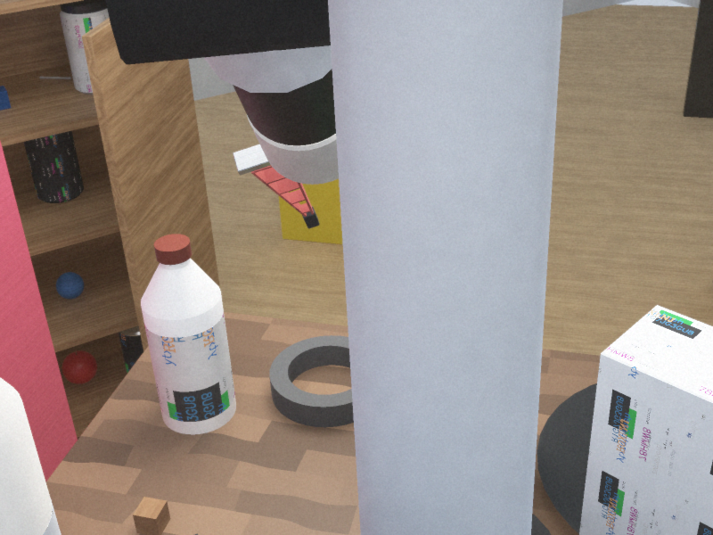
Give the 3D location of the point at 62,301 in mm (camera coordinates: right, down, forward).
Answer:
(-549, 64, 1738)

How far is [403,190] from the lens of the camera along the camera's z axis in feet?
1.052

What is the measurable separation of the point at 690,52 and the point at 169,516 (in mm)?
3787

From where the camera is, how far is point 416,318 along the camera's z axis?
1.132ft

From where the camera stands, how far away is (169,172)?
1457mm

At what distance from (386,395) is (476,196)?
3.78 inches

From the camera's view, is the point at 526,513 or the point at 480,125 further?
the point at 526,513

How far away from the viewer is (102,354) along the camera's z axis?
1922 mm

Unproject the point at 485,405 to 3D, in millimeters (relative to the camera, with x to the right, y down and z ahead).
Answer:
(51, 54, 365)

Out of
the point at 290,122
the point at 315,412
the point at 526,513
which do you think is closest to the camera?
the point at 526,513

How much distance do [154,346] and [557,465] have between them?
0.357 m

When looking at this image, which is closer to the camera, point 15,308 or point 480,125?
point 480,125

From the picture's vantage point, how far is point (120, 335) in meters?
1.804

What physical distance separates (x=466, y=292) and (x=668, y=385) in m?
0.166

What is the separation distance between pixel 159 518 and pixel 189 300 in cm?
17.8

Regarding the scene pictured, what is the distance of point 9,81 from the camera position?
1.634 metres

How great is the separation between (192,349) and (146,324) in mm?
45

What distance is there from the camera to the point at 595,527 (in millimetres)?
527

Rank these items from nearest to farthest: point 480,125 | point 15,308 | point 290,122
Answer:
1. point 480,125
2. point 290,122
3. point 15,308

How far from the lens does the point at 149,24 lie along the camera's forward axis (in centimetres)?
36.7

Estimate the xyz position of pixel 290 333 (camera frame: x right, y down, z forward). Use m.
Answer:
(-0.069, 0.069, 0.977)

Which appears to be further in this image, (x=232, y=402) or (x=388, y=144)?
(x=232, y=402)

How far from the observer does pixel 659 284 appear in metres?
2.445
